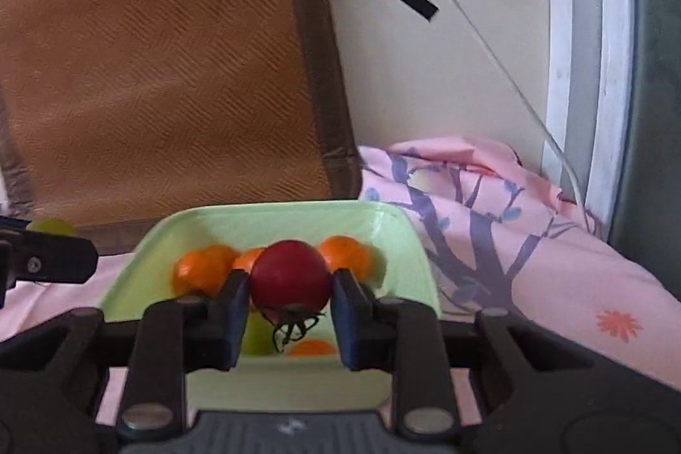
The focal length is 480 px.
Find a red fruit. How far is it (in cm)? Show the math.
Location: (289, 272)
Opposite edges: (284, 240), (293, 306)
Size in the image = √((293 − 284)² + (306 − 240)²) = 67 px
True size ≈ 2.0 cm
Depth = focal length × true size / size in the image = 480 × 2.0 / 67 = 14.3 cm
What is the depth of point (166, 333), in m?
0.080
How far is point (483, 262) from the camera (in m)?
0.323
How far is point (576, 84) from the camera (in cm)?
44.3
